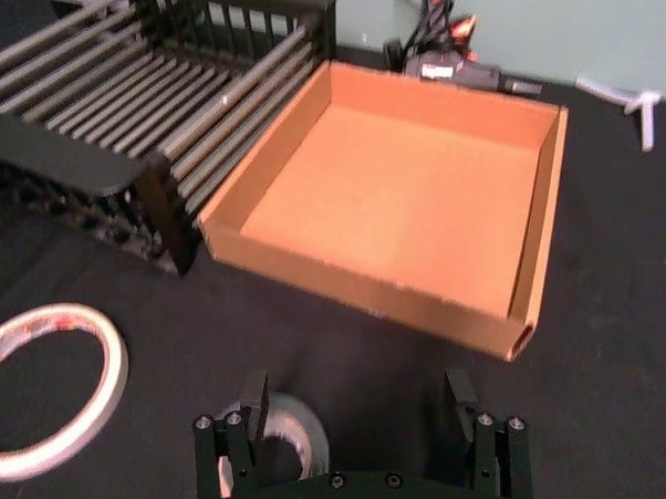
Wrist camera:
Prompt: Is the gap between the camera and point column 53, row 53 smaller than 0.87 m?
Options: No | Yes
Response: Yes

Prompt: Checking: how far is point column 53, row 126 from my camera right now?
Options: 1.296 m | 0.210 m | 0.707 m | 0.385 m
Response: 0.385 m

Prompt: In this picture, how far from the camera is point column 25, row 111?
Options: 0.657 m | 0.370 m
Response: 0.370 m

Prompt: What's the z-distance of point column 284, row 250 from the camera?
Options: 0.138 m | 0.254 m
Response: 0.254 m

